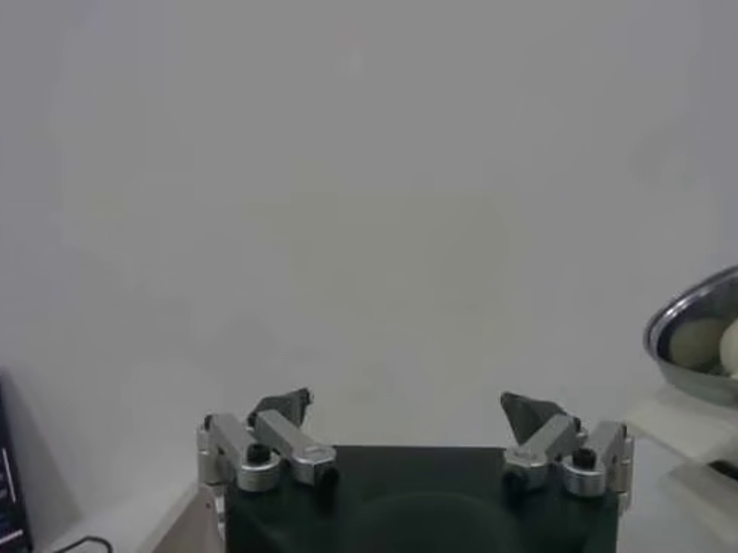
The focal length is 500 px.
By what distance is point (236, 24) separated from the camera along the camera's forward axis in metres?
0.654

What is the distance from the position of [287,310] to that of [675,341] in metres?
0.457

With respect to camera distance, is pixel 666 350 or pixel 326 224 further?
pixel 326 224

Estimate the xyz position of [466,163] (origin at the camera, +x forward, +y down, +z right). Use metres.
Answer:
(0.650, -0.149, 0.129)

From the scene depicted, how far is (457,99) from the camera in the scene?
2.117 feet

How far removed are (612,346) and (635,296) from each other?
0.072 m

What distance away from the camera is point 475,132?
2.121ft

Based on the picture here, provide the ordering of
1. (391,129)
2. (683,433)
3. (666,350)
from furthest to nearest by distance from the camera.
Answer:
(391,129)
(666,350)
(683,433)

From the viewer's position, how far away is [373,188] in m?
0.659

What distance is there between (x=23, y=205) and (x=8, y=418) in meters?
0.299

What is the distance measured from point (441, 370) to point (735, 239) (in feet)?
1.387

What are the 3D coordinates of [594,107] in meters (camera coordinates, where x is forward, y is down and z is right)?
(0.634, -0.219, 0.293)

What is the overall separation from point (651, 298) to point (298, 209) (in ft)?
1.592

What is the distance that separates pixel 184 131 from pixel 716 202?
70.6 cm

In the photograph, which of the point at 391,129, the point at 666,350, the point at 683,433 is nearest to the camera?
the point at 683,433

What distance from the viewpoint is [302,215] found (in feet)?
2.191

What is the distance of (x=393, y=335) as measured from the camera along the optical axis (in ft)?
2.201

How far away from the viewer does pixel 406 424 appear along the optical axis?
678 mm

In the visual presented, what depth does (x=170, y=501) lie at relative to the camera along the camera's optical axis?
621 millimetres

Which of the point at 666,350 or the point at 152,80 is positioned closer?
the point at 666,350

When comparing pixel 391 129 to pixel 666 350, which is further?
pixel 391 129

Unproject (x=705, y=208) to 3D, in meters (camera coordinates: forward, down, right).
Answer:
(0.630, -0.089, 0.441)

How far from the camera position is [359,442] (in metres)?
0.683
